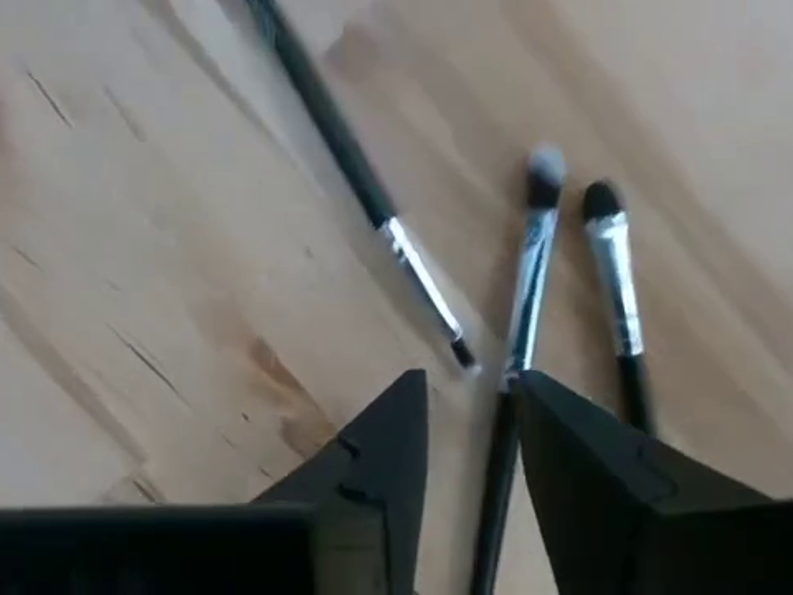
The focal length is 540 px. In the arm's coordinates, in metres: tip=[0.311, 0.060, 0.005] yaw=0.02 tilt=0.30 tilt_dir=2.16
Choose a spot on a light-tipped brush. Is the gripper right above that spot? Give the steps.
Light-tipped brush: at (524, 271)
Going straight down, the gripper lands at: (484, 370)
Error right in the picture ≈ 0.008 m
Error up in the picture ≈ 0.023 m
Picture right, in the arm's axes = (cos(yaw), sin(yaw)) = (cos(0.02), sin(0.02)) = (1.000, 0.020)
Picture up, in the arm's axes = (-sin(yaw), cos(yaw)) = (-0.020, 1.000)
Move = error right * picture right + error up * picture up = 0.008 * (1.000, 0.020) + 0.023 * (-0.020, 1.000) = (0.008, 0.023) m
Goal = tip + move = (0.311, 0.060) + (0.008, 0.023) = (0.319, 0.083) m
Distance to move = sqrt(0.008^2 + 0.023^2) = 0.024 m
Lined up (within 0.02 m)? 0.024 >= 0.02, so no
